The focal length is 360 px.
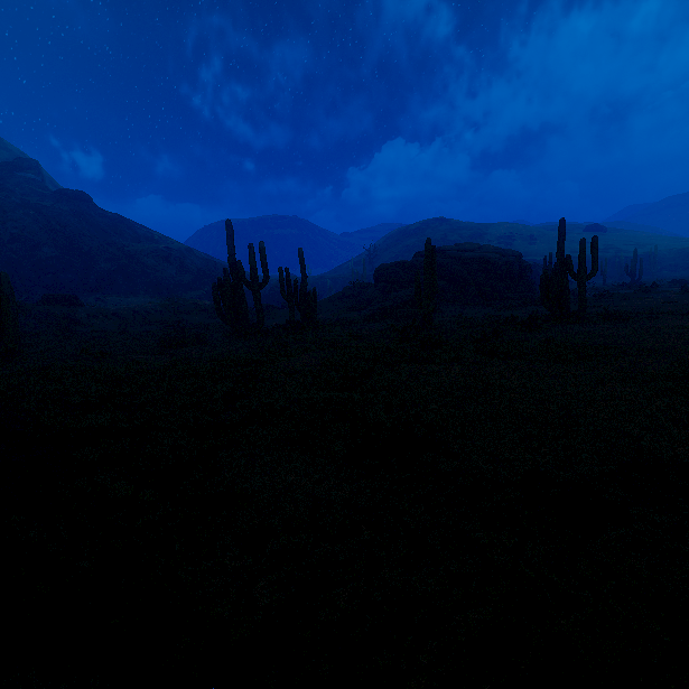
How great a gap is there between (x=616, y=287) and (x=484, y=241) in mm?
49490

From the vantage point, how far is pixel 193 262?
48.3m

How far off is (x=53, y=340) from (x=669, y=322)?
27.0m

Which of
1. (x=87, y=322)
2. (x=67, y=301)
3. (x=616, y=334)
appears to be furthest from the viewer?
(x=67, y=301)

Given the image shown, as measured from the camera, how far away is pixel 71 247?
40675 mm

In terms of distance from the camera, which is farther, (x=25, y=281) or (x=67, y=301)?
(x=25, y=281)

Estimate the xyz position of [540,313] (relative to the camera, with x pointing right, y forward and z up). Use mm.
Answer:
(9352, 17114, 1485)

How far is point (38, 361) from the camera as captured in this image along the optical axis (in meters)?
11.9

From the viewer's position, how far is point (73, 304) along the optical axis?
25928 mm

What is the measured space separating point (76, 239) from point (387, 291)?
38811 mm

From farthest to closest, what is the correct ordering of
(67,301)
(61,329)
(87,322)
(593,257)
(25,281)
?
(25,281)
(67,301)
(87,322)
(61,329)
(593,257)

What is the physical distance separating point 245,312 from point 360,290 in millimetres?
13761

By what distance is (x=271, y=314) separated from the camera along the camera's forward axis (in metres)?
28.2

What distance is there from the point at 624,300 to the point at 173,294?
131 feet

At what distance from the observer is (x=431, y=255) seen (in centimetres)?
1434

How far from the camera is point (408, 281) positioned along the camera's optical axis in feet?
86.8

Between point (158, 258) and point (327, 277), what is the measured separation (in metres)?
33.0

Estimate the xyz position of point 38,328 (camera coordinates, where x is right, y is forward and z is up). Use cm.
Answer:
(-1724, 2020, 87)

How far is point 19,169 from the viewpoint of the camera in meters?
53.1

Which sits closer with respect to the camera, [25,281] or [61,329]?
[61,329]

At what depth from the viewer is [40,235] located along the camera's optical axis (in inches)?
1556

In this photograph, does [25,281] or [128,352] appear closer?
[128,352]

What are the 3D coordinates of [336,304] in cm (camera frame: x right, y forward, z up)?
(-62, 2880, 322)
